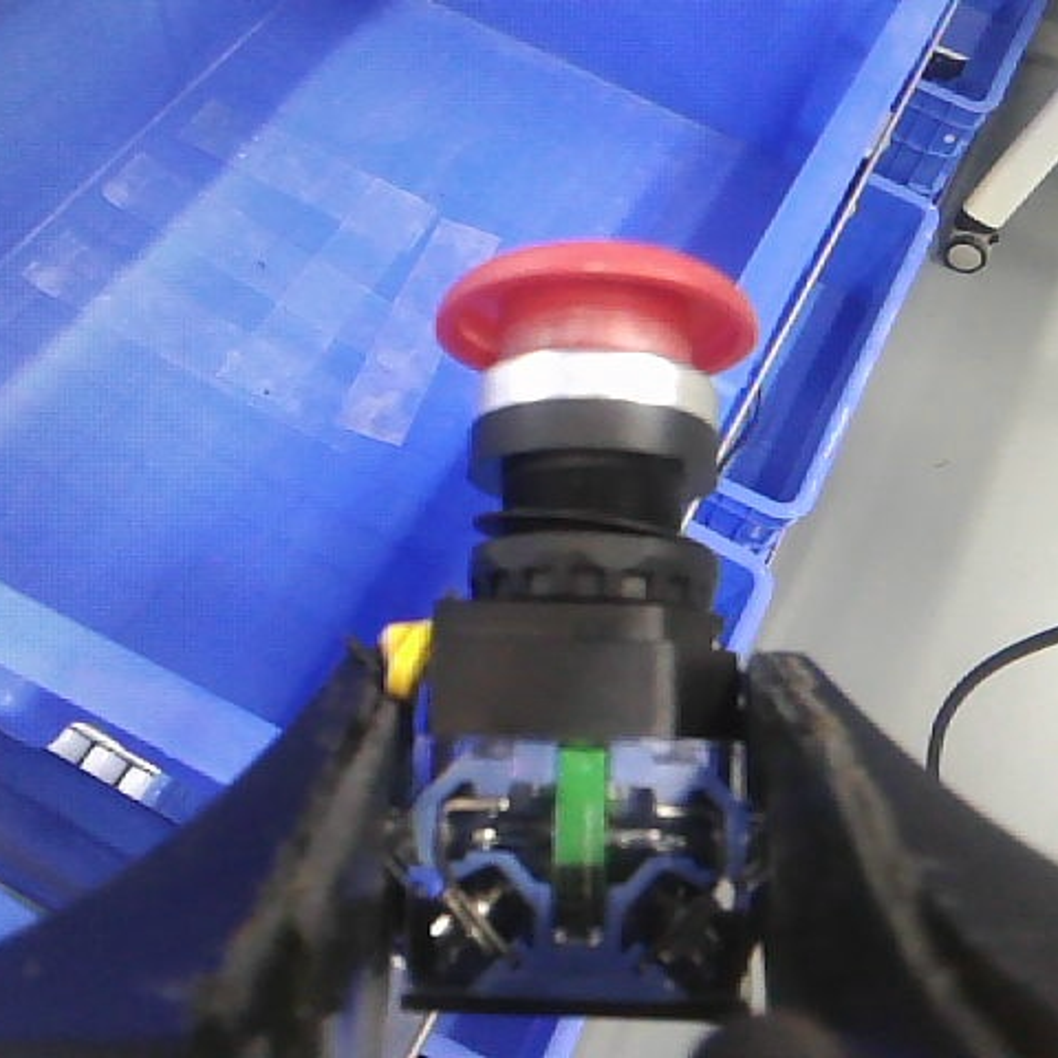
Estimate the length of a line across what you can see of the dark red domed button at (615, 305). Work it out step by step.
True size ≈ 3.5 cm
Endpoints: (444, 302), (750, 308)
Apparent size = sqrt((750 - 444)^2 + (308 - 302)^2) = 306 px
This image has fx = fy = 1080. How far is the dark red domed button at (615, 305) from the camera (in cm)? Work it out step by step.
Depth = focal length * true size / apparent size = 1080 * 3.5 / 306 = 12.4 cm
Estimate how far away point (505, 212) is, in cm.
52.8
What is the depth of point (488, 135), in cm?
55.1
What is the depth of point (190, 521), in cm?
42.5
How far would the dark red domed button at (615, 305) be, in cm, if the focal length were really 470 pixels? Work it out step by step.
Depth = focal length * true size / apparent size = 470 * 3.5 / 306 = 5.4 cm
